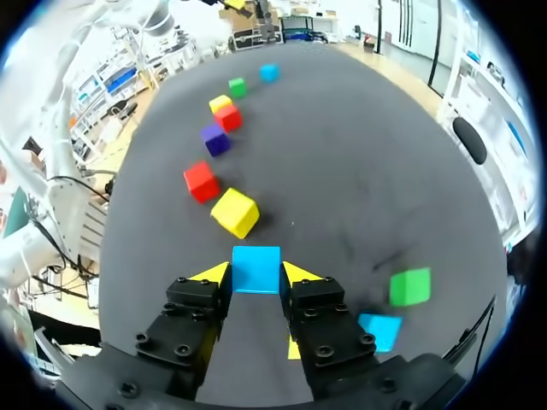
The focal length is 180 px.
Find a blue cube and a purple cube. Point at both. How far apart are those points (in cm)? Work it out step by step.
Blue cube: pixel (255, 266), depth ≈ 10.4 cm
Purple cube: pixel (215, 139), depth ≈ 22.0 cm
Difference across the image ≈ 13.1 cm
Depth difference = 22.0 − 10.4 = 11.6 cm
Straight-line distance = √(difference across the image² + depth difference²) = √(13.1² + 11.6²) = 17.5 cm
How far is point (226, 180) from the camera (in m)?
0.216
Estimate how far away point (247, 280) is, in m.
0.099
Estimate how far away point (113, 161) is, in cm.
170.5
